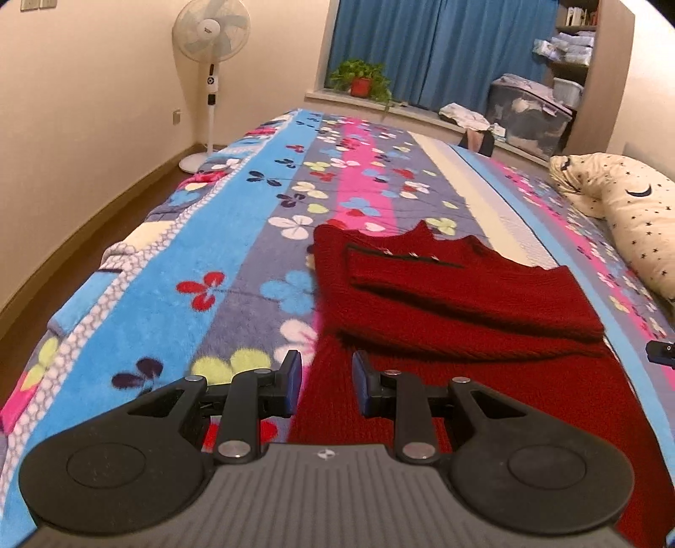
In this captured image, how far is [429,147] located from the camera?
3.859 ft

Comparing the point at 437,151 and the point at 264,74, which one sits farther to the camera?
the point at 264,74

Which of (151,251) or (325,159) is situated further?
(325,159)

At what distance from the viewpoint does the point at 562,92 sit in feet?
5.443

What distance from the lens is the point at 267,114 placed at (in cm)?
178.0

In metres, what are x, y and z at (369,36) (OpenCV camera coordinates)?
(0.318, -1.945, 1.906)

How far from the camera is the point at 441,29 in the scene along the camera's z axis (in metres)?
1.768

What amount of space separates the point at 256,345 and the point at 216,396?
20.2 centimetres

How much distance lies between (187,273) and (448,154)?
1.162 metres

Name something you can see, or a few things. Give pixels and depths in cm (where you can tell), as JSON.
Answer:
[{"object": "flowery blanket", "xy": [177, 270], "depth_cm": 34.1}, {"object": "starry pillow", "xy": [629, 211]}]

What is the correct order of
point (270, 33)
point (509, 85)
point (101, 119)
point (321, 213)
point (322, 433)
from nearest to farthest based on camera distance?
point (322, 433)
point (321, 213)
point (101, 119)
point (270, 33)
point (509, 85)

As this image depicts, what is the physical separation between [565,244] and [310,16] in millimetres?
1820

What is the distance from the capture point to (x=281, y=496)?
4.7cm

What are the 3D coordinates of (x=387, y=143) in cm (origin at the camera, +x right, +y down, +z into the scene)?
(21.4, -51.5, 107.1)

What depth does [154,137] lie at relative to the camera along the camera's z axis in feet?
4.680

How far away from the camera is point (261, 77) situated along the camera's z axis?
5.304 ft

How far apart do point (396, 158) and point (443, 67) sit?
6.063 feet

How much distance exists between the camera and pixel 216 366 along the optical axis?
25.7 cm
